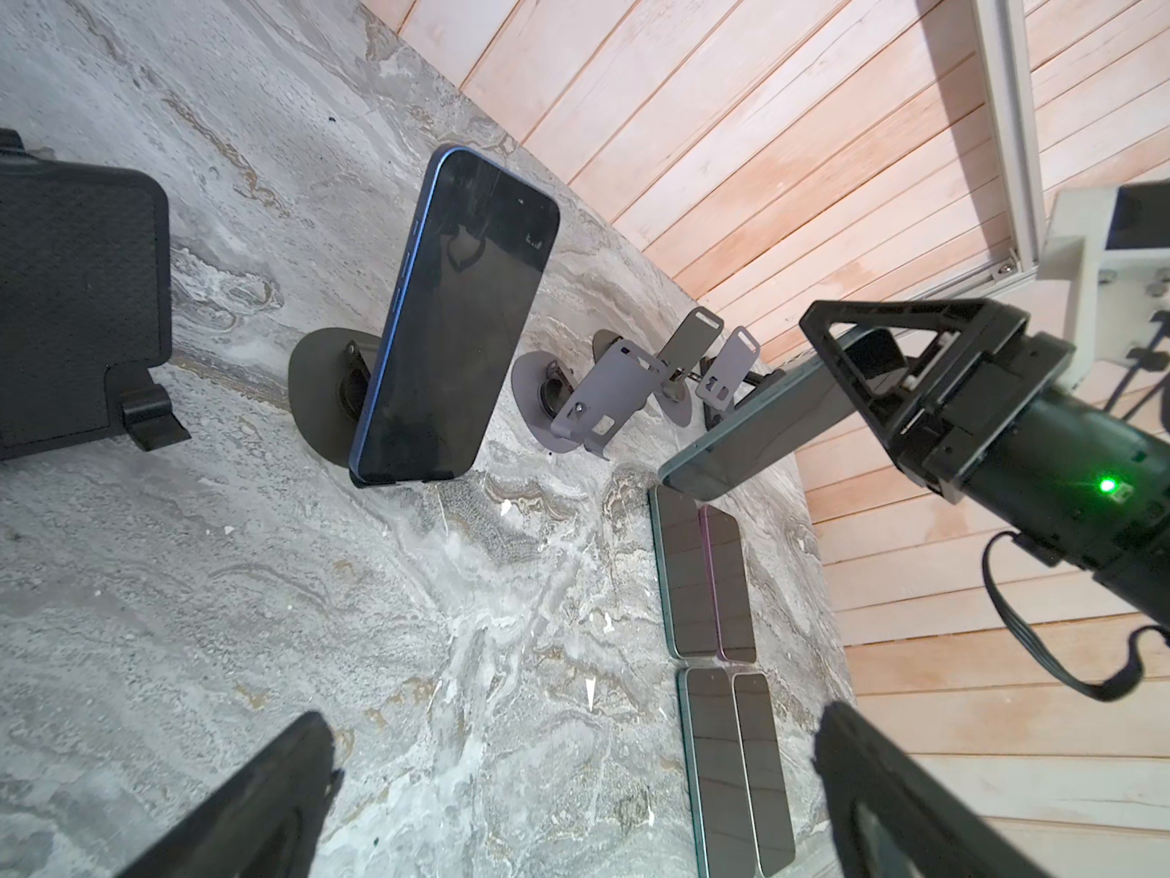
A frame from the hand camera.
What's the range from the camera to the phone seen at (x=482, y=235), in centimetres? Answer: 20.9 cm
